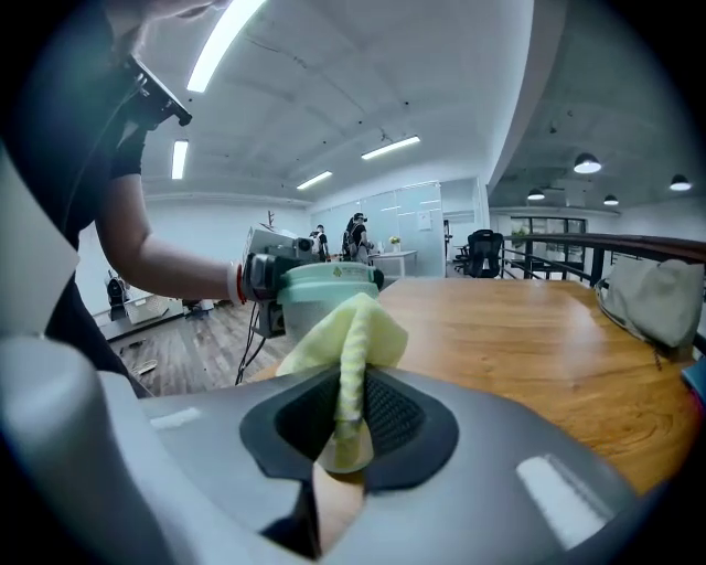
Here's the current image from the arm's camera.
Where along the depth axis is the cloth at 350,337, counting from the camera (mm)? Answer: 104 mm
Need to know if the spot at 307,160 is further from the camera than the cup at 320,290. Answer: yep
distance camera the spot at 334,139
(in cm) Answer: 317.8 cm
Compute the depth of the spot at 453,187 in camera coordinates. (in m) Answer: 3.325 m
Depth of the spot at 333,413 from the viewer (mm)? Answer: 88 mm
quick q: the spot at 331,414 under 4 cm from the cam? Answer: nope
